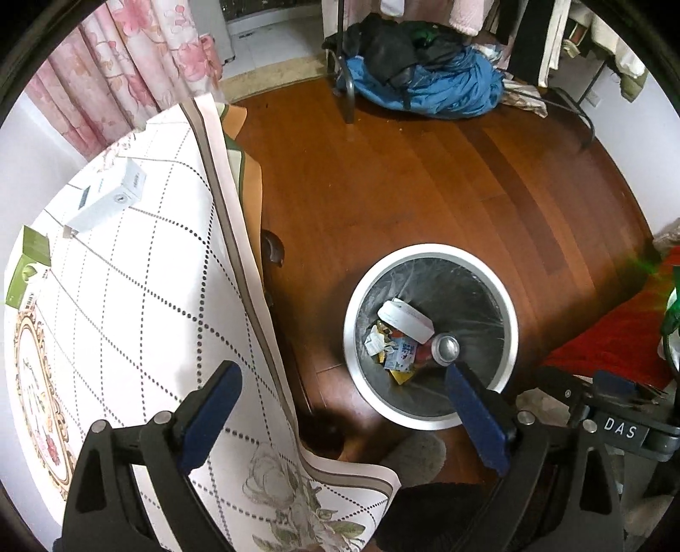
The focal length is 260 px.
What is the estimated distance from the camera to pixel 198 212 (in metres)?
0.182

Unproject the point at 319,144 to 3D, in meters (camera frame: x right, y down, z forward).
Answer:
(-0.072, -0.446, 0.723)

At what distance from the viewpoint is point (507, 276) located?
1.995 ft

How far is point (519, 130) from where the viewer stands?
0.772 metres

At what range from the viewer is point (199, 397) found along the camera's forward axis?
3.09 inches

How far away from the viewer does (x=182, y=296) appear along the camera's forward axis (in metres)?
0.155

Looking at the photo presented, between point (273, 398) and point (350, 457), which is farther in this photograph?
point (350, 457)

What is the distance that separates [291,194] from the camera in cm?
67.5

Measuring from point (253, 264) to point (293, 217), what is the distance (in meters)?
0.439

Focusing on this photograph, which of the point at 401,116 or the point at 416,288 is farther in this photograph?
the point at 401,116

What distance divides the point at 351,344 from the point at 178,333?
0.653ft

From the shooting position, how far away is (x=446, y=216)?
653 millimetres

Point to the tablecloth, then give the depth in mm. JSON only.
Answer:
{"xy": [128, 319], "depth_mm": 151}

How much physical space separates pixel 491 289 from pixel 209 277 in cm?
35.0

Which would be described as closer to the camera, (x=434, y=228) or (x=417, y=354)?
(x=417, y=354)

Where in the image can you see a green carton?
(28, 272)

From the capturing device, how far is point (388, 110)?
77.1cm

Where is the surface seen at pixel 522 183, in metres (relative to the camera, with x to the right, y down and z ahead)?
(0.622, -0.362, 0.692)

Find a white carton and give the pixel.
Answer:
[109, 195]

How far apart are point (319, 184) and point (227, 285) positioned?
56.9 cm
